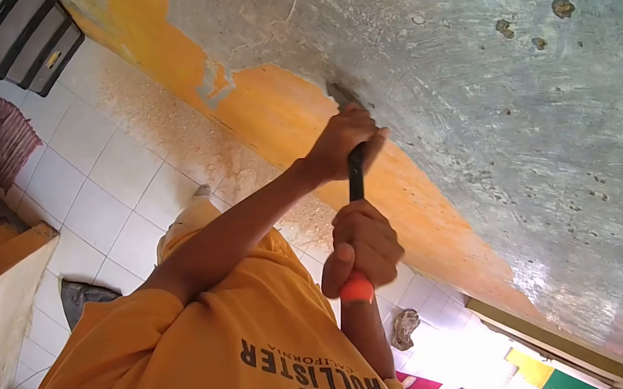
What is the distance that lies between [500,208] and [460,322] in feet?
8.658

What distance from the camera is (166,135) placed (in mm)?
1280

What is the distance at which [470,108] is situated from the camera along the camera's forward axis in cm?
29.5

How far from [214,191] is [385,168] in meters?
1.003

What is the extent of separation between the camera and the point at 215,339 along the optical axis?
238 millimetres

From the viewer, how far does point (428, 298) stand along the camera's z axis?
2.170 metres

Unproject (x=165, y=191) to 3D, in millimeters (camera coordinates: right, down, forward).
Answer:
(-712, -10, 1310)

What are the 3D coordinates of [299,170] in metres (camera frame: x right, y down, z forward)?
(-0.018, -0.034, 0.425)

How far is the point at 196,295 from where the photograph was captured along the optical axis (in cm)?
34.8

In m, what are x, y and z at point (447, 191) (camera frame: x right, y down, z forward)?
(0.280, -0.004, 0.556)

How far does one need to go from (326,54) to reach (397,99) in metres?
0.116

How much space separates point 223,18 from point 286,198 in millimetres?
315

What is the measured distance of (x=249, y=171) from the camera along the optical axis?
4.957 feet

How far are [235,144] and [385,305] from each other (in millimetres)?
1458

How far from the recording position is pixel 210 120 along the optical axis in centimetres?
132.1

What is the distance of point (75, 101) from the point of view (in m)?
1.052

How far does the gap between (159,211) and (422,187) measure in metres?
1.213

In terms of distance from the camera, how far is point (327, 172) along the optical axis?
0.410 m
